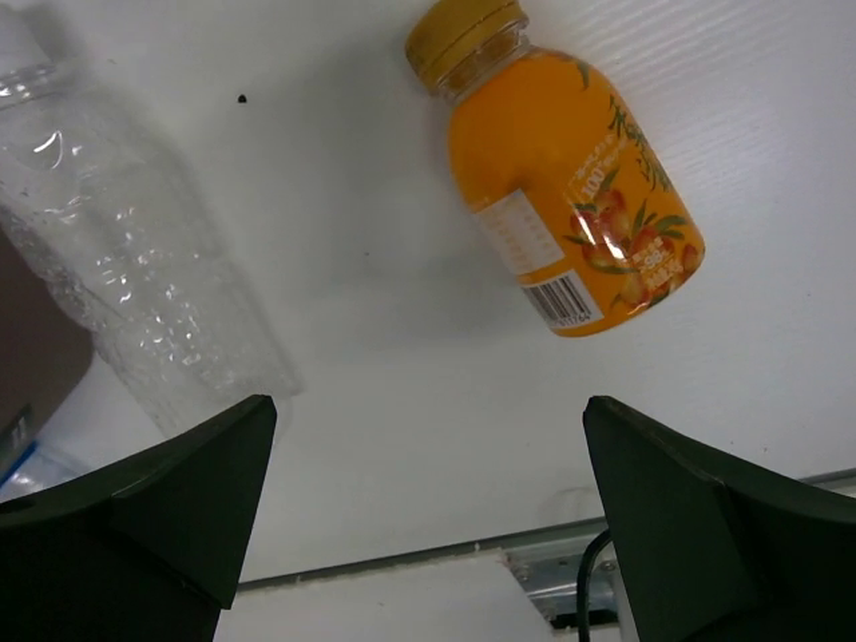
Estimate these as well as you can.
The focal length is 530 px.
Operator: For someone facing the lens head-on, which arm, right or left, would have to reach across their body to touch the bottle seen at [99, 213]?
Robot: left
Operator: If the white cap seen at [24, 59] were moved to the opposite side of the gripper, would it then be to the right of the gripper from the camera's view?
Robot: yes
